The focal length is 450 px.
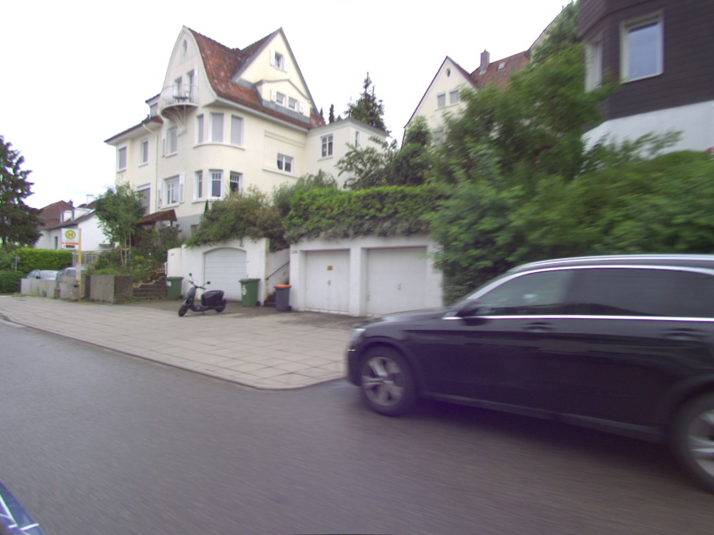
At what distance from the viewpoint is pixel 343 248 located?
1504 centimetres

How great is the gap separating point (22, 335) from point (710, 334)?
1288 centimetres

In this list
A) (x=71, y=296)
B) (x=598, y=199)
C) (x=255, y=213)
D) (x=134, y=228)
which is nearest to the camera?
(x=598, y=199)

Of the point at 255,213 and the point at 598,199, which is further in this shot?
the point at 255,213

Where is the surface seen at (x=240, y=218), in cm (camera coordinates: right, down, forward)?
(-479, -196, 1809)

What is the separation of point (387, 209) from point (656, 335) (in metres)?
10.4

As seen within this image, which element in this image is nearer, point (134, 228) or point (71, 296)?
point (71, 296)

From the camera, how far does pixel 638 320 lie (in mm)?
3353

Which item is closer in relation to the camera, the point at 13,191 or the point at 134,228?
the point at 134,228

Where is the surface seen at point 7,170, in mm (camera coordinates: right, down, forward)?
(-32917, -8816, 41104)

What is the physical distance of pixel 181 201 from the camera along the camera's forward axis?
2582 centimetres

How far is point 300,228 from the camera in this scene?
51.2 feet

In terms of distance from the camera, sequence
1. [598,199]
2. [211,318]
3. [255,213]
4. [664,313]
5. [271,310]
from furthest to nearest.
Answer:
[255,213], [271,310], [211,318], [598,199], [664,313]

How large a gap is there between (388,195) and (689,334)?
35.7 feet

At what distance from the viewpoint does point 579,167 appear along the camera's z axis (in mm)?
11443

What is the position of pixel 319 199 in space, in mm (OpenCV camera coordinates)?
(-1338, -2310, 15600)

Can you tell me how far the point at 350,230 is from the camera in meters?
14.0

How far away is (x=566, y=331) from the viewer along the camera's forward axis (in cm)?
346

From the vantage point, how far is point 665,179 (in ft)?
21.1

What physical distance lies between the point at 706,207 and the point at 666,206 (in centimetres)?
45

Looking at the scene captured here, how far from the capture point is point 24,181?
141 ft

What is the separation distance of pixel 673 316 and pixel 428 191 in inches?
380

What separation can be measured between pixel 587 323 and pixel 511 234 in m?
4.30
